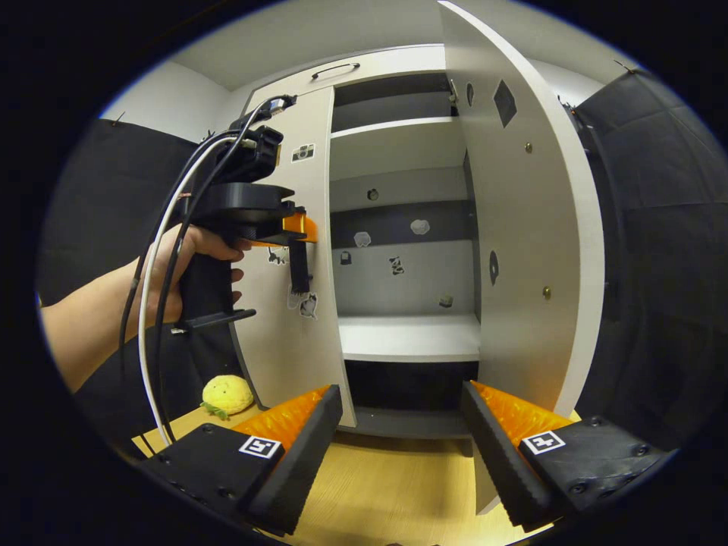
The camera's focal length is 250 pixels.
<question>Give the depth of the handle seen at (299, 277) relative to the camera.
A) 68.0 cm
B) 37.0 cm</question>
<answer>B) 37.0 cm</answer>
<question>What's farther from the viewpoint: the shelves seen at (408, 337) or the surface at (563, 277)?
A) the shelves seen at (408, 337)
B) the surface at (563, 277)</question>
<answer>A) the shelves seen at (408, 337)</answer>
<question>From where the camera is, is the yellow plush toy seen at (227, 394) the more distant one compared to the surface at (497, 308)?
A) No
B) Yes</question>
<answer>B) Yes</answer>
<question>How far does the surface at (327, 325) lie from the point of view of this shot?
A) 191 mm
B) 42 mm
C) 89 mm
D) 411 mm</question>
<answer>D) 411 mm</answer>
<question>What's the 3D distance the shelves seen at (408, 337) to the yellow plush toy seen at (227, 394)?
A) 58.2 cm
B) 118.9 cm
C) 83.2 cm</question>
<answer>A) 58.2 cm</answer>
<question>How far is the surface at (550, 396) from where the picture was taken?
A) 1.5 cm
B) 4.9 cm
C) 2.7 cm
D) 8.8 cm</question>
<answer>D) 8.8 cm</answer>
